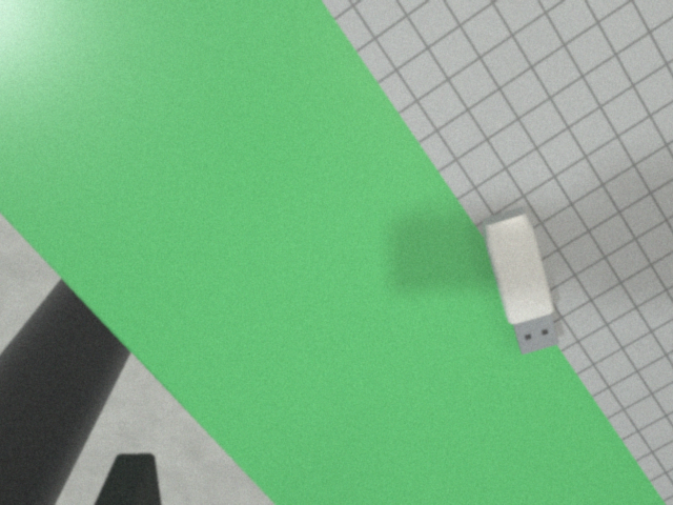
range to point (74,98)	225mm
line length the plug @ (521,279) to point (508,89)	55mm
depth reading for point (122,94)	225mm
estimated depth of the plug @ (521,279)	236mm
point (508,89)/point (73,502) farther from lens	point (73,502)
